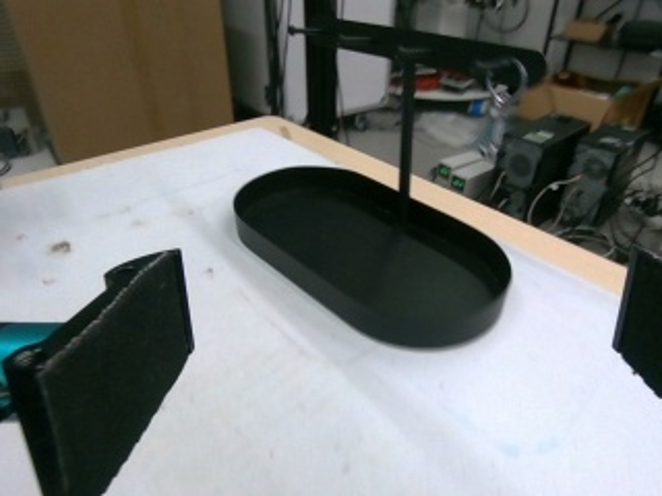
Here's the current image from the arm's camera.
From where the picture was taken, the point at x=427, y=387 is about 30 centimetres away.
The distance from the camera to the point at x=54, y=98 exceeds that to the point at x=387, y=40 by 131 centimetres.
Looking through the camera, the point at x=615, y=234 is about 161 centimetres away.
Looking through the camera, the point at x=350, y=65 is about 247 centimetres away.
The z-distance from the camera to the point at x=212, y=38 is 195 centimetres.
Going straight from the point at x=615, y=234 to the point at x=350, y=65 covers 160 centimetres.
